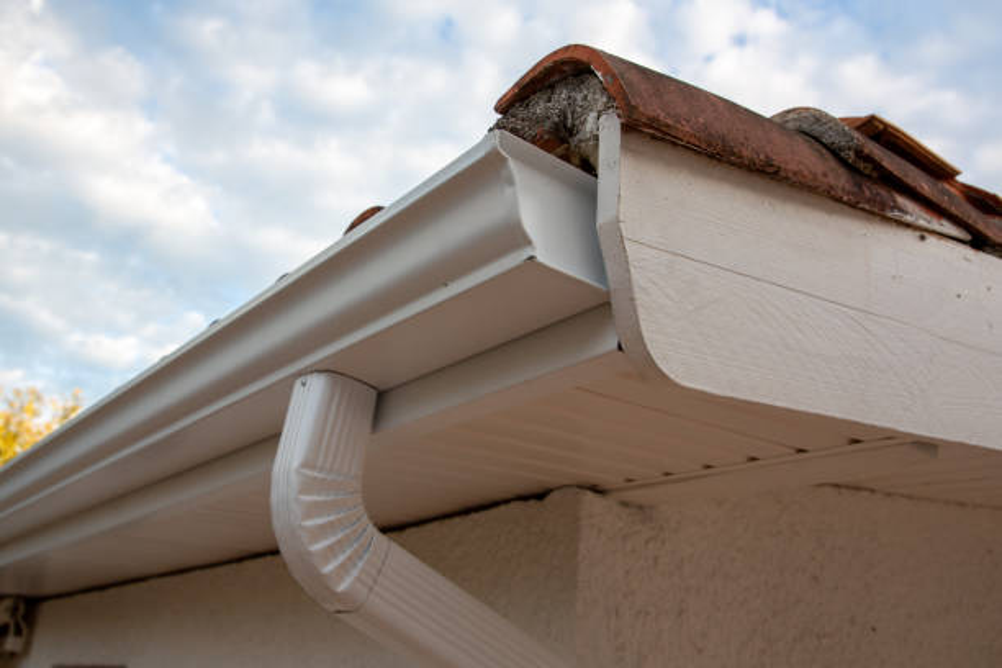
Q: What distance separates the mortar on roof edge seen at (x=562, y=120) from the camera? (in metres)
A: About 1.32 m
